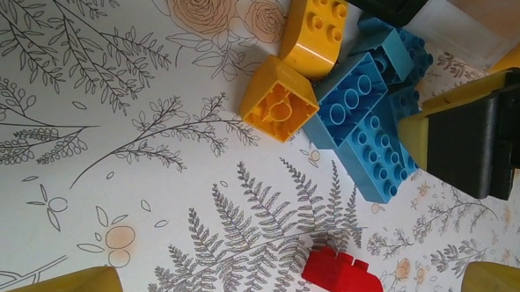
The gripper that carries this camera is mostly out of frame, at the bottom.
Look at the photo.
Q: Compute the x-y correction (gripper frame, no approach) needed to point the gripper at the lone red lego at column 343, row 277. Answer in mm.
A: 33 mm to the right and 83 mm down
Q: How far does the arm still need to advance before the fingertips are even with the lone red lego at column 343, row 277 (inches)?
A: 3.2 in
